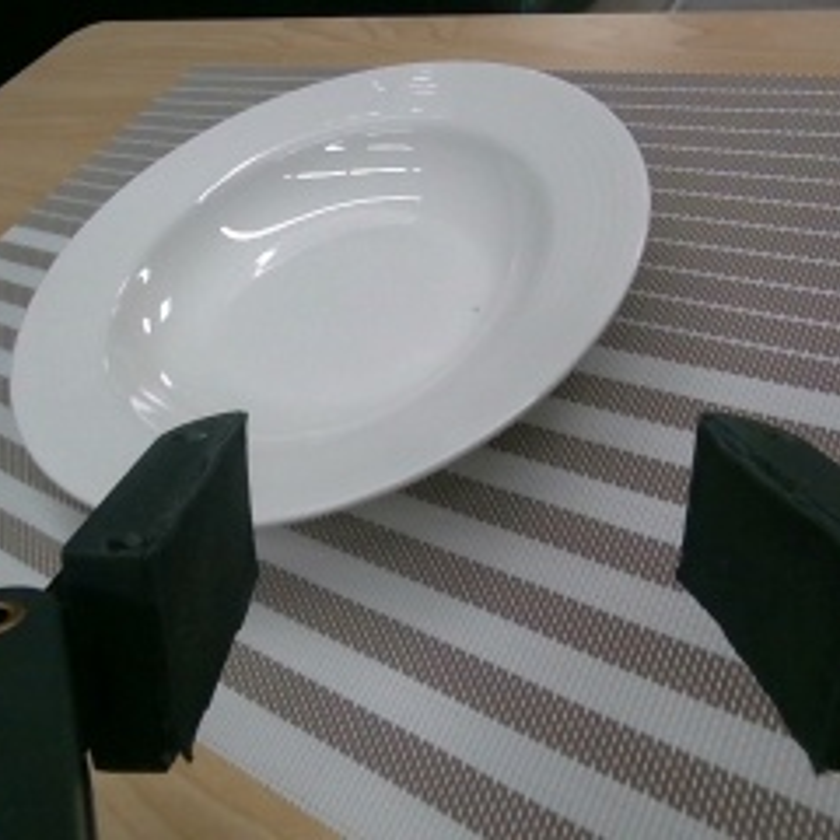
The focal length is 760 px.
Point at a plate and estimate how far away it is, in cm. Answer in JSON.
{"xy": [351, 274], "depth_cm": 28.0}
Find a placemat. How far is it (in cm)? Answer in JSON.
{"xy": [488, 687], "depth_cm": 17.8}
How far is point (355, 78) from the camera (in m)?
0.305
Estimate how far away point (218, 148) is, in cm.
30.7
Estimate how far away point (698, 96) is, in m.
0.298
